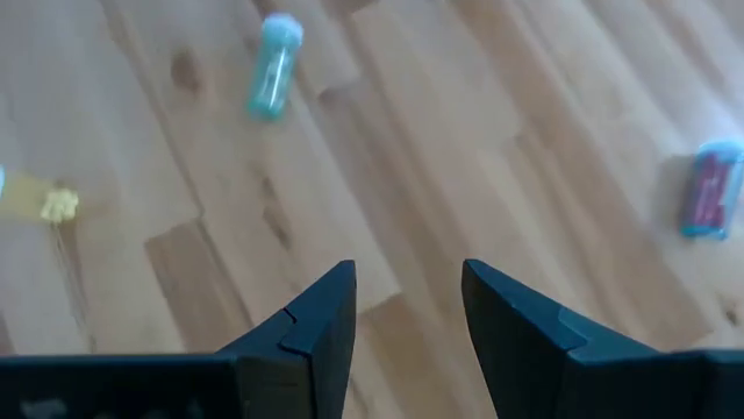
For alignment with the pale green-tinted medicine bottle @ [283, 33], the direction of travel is left.
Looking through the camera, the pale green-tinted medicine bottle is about 24.7 cm away.
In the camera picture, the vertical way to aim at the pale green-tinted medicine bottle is up.
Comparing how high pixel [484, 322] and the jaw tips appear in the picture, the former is lower.
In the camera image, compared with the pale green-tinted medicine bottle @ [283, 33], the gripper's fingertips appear lower.
